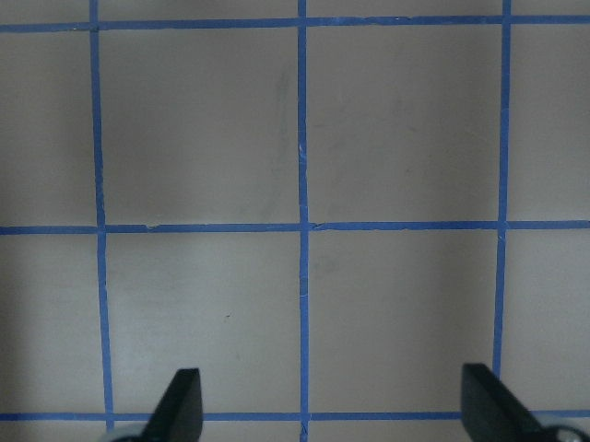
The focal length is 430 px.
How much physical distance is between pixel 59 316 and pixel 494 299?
537 millimetres

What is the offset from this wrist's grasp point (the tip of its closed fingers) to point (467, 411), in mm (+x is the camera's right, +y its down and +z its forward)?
(44, 5, -19)

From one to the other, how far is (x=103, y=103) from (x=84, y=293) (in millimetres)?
232

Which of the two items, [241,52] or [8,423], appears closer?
[241,52]

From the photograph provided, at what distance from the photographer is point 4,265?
525 millimetres

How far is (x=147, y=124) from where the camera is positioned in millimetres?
511

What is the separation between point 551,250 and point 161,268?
0.475m

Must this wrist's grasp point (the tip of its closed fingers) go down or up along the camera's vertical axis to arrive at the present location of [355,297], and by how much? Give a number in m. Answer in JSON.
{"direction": "down", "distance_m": 0.037}

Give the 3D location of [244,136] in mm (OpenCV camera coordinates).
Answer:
(-62, -101, 511)

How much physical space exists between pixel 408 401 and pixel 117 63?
0.542 m

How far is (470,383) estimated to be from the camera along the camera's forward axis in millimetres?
137

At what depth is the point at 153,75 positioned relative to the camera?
1.659ft

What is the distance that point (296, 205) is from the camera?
0.517 metres

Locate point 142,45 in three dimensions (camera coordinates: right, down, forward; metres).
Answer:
(-0.181, -0.206, 0.503)

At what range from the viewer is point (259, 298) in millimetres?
527

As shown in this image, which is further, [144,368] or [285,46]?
[144,368]

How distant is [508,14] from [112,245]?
21.41 inches

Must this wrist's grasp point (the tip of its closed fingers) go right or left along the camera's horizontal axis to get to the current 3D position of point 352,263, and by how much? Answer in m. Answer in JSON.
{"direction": "right", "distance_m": 0.056}

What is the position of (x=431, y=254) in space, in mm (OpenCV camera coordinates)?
(164, 41, 521)

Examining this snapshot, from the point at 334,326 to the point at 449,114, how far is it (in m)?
0.290

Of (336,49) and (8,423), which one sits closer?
(336,49)

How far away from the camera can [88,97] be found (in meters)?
0.508

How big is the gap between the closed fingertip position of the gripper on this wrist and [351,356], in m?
0.392

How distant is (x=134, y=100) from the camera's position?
1.668ft

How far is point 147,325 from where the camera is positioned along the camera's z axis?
53.1 cm
